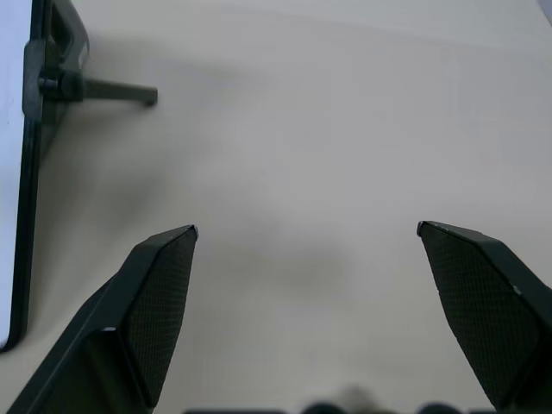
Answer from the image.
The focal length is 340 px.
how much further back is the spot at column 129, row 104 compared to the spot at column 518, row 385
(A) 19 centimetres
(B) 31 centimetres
(A)

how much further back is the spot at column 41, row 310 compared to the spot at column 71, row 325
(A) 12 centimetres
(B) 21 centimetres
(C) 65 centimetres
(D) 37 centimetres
(A)

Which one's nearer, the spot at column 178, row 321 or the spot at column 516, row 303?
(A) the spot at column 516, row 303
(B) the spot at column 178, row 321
(A)

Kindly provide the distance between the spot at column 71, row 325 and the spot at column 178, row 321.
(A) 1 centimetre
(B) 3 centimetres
(B)

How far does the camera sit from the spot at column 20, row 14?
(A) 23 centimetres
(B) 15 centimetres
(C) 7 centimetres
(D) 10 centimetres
(B)

